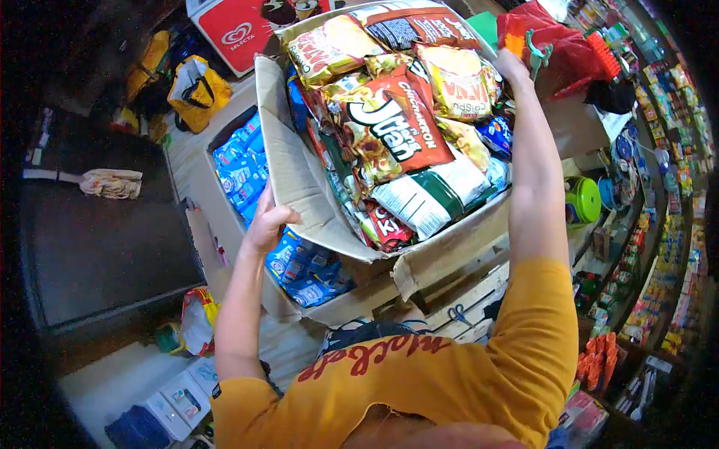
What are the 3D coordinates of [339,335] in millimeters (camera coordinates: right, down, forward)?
(-97, 330, 609)

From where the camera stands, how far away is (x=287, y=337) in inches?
45.59

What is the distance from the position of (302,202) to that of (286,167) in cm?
6.2

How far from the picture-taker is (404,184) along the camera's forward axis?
29.1cm

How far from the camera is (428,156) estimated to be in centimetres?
28.0

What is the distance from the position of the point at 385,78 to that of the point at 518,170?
217 mm

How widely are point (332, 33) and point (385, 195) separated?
263 mm

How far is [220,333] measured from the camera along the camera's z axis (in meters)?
0.271

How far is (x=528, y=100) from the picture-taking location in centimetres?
24.9

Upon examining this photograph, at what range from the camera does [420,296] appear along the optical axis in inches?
42.77

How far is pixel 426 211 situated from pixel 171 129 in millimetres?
1995

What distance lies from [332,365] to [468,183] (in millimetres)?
313

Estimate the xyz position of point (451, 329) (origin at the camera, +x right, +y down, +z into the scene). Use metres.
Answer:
(0.345, 0.465, 0.880)

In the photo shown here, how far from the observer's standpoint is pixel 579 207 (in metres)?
0.973

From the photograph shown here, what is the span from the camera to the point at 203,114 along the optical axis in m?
1.031

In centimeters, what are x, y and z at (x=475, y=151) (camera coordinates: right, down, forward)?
(15.3, -10.7, 30.6)

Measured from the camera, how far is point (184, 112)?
102.9 centimetres

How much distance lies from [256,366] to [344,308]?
32.9 centimetres
